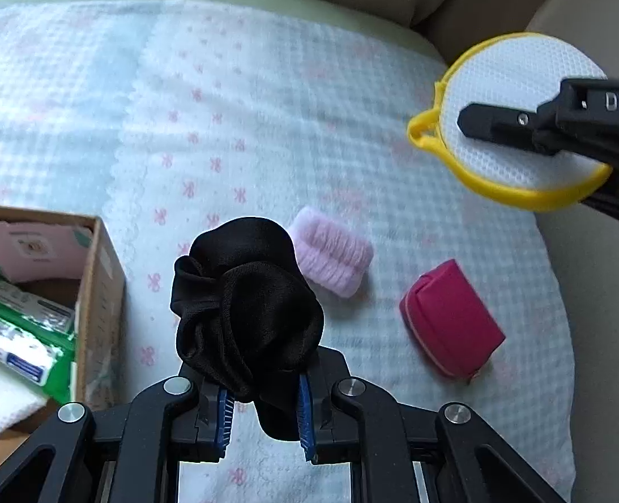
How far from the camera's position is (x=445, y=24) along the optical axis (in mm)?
592

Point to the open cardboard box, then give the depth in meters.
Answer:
(101,294), 0.175 meters

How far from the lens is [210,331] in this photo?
0.270 ft

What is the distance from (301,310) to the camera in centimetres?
9.4

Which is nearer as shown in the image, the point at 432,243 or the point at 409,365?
the point at 409,365

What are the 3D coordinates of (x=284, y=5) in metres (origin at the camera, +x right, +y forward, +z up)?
(-0.031, 0.491, 0.419)

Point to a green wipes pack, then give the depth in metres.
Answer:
(18, 333), 0.184 metres

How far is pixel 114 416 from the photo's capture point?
0.07 meters

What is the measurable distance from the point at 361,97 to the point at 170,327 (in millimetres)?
364

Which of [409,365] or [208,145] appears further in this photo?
[208,145]

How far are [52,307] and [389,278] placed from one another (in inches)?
11.61

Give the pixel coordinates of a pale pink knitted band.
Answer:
[333, 260]

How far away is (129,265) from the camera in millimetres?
264

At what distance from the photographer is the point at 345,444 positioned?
0.07m

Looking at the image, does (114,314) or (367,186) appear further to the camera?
(367,186)

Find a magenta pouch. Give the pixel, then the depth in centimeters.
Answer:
(452, 319), 28.7 centimeters

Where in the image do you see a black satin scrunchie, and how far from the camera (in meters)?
(245, 305), 0.086 meters

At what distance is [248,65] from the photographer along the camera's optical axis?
39.5 cm

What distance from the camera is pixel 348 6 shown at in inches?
22.96

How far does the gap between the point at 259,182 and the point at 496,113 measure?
0.24 metres

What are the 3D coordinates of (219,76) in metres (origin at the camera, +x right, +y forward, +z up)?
(-0.104, 0.373, 0.211)

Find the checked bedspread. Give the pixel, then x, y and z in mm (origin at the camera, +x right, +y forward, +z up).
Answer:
(152, 113), at (-167, 326, 149)

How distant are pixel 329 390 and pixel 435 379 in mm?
260
